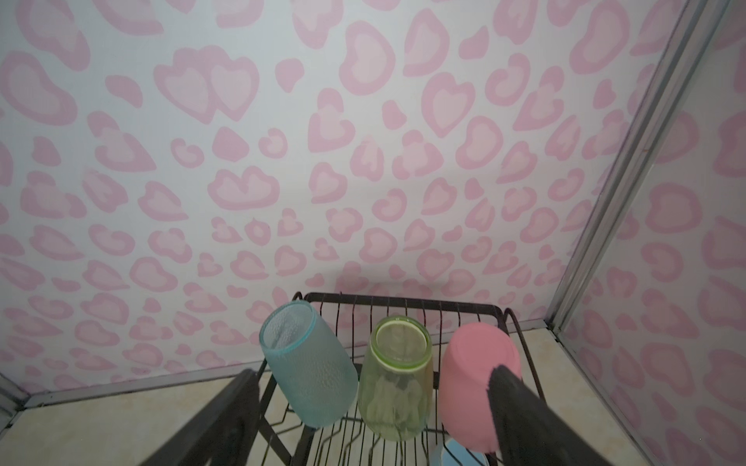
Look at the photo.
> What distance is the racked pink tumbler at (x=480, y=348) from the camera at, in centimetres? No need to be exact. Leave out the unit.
24
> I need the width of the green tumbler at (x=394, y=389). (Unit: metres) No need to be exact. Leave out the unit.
0.07
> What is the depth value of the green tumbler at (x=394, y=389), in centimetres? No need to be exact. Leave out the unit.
24
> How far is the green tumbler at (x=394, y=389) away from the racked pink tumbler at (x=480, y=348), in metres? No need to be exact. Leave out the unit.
0.09
